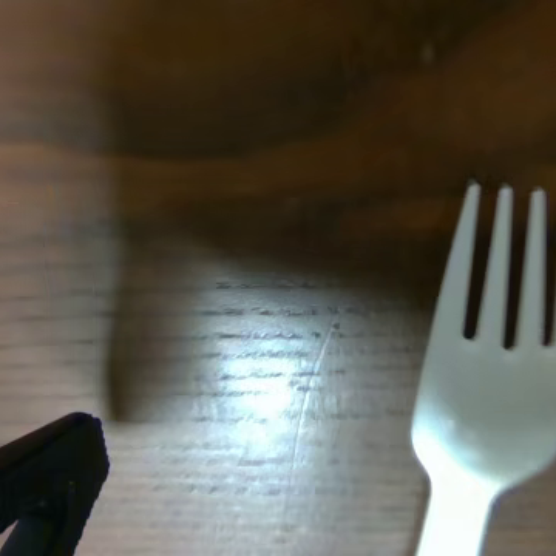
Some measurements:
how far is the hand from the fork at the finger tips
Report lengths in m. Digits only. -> 0.032
